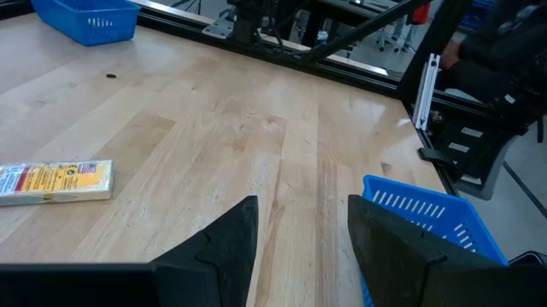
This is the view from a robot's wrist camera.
Prompt: vertical gripper-frame offset to the blue slatted plastic basket @ (441, 212)? Reply in plain English.
Response: To bring the jaws onto the blue slatted plastic basket @ (441, 212) vertically in the wrist view, the gripper should travel 9.0 cm down.

Prompt: what sideways move puts the gripper in line with the blue slatted plastic basket @ (441, 212)? Reply in plain English.
Response: Centering the tool tip on the blue slatted plastic basket @ (441, 212) calls for a sideways translation of 15.3 cm right.

Prompt: Quick one: lateral offset from the jaws to the yellow pack @ (61, 182)? Reply in plain English.
Response: With respect to the gripper tips, the lateral displacement of the yellow pack @ (61, 182) is 18.6 cm left.

Prompt: How much further along its pointing direction must the tool tip go to reach the level of the blue slatted plastic basket @ (441, 212)? Reply in plain English.
Response: Along the gripper's pointing direction, the blue slatted plastic basket @ (441, 212) lies ahead of the fingertips by 14.0 cm.

